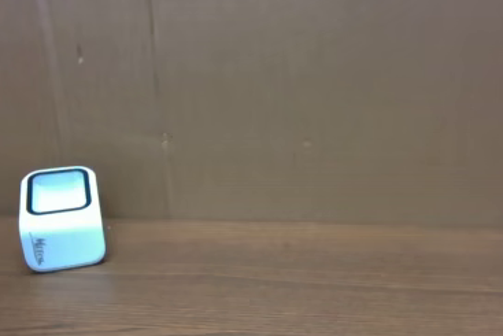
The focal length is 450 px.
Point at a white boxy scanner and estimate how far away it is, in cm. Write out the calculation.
Location: (59, 214)
Edge pixels: (19, 223), (100, 213)
Apparent span = sqrt((100 - 19)^2 + (223 - 213)^2) = 82 px
True span ≈ 8.7 cm
Depth = focal length * true span / apparent span = 450 * 8.7 / 82 = 47.7 cm
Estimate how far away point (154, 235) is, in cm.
60.6
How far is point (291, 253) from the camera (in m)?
0.553
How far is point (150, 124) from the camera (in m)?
0.599
